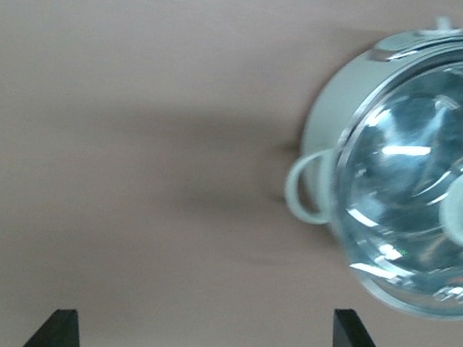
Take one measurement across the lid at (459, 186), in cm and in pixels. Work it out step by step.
True size ~ 26.0 cm
Endpoints: (459, 45), (459, 316)
Size in pixels = 316 - 45 = 271 px
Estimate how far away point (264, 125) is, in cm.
49.9
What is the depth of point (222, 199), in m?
0.52
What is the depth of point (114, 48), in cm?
46.6
